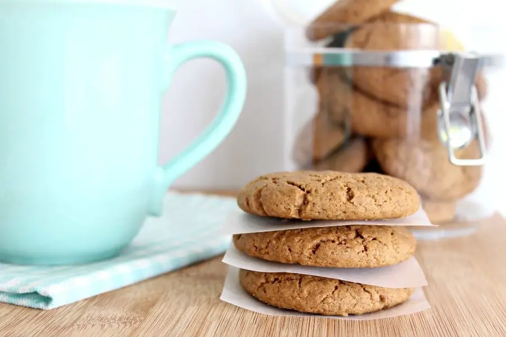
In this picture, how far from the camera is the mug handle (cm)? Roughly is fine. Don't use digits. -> Forty-four centimetres.
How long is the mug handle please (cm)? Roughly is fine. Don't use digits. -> Eight centimetres.
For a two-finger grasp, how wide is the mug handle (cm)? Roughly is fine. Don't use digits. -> Four centimetres.
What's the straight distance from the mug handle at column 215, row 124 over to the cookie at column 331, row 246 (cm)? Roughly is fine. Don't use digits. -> Ten centimetres.
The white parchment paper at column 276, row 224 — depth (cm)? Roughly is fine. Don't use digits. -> Thirty-nine centimetres.
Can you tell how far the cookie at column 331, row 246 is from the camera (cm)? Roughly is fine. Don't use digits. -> Thirty-seven centimetres.
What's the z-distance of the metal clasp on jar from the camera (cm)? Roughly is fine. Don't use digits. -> Forty-eight centimetres.
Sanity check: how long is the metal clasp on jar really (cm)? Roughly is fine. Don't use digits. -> Six centimetres.
